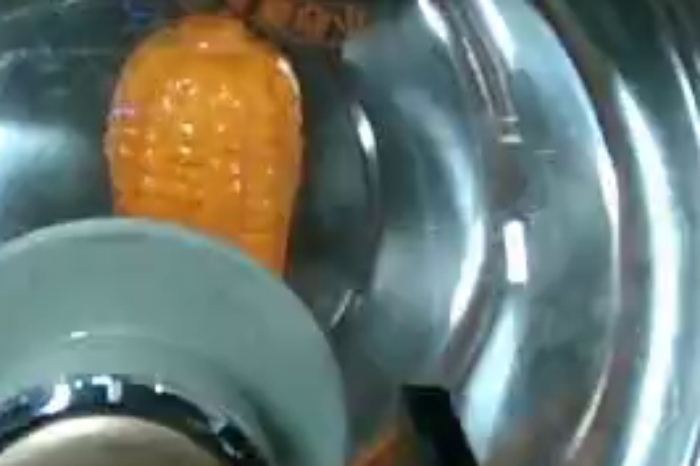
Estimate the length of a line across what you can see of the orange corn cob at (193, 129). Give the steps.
True size: about 4.8 cm
Edge pixels: (108, 112), (304, 152)
Size in pixels = sqrt((304 - 108)^2 + (152 - 112)^2) = 200 px
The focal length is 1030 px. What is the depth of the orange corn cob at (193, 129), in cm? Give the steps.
Distance from the camera = focal length * true size / size in pixels = 1030 * 4.8 / 200 = 24.7 cm
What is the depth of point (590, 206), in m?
0.218
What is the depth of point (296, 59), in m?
0.254
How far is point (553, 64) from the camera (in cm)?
21.7
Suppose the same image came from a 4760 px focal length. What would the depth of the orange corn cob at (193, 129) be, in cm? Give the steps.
Distance from the camera = focal length * true size / size in pixels = 4760 * 4.8 / 200 = 114.2 cm
